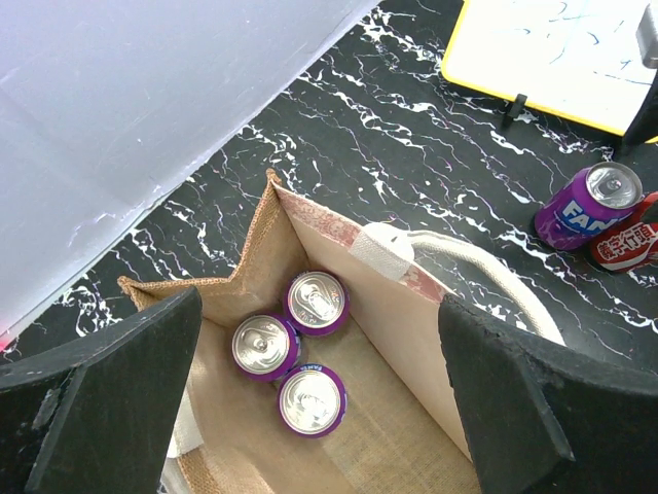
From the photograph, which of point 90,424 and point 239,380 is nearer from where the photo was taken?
point 90,424

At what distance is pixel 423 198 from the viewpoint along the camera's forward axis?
53.7cm

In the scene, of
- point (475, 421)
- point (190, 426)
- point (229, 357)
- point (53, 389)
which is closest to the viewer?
point (53, 389)

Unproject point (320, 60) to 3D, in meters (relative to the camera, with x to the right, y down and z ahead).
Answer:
(-0.002, -0.292, 0.619)

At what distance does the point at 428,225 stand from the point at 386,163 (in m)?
0.106

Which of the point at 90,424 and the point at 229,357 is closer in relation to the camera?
the point at 90,424

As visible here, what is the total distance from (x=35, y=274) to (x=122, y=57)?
11.53 inches

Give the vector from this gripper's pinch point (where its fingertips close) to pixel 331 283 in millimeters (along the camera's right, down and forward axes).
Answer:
(11, 14, 241)

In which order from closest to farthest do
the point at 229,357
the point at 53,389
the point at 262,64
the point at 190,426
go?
the point at 53,389, the point at 190,426, the point at 229,357, the point at 262,64

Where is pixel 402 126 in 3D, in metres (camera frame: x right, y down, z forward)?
(0.115, -0.176, 0.573)

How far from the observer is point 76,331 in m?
0.509

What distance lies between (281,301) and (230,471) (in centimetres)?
18.5

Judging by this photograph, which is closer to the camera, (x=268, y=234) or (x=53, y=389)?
(x=53, y=389)

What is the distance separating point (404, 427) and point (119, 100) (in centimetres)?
47.6

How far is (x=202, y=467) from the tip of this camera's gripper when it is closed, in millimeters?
151

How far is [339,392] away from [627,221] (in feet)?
1.163

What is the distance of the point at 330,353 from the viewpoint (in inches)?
18.85

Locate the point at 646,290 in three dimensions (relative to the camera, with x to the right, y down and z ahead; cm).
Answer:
(39.2, 5.0, 48.1)

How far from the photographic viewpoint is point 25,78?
0.355 m

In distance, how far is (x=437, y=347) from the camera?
1.009 feet

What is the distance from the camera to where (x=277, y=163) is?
0.567 metres

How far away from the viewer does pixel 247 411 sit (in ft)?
1.200

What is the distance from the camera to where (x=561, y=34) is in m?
0.511

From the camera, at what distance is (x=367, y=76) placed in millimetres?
603

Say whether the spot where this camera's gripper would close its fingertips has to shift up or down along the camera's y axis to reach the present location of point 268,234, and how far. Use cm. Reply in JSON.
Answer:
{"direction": "up", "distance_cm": 3.0}

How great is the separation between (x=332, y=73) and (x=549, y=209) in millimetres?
361

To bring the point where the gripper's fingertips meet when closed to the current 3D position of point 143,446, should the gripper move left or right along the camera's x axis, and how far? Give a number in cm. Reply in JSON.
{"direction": "left", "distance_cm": 4.4}
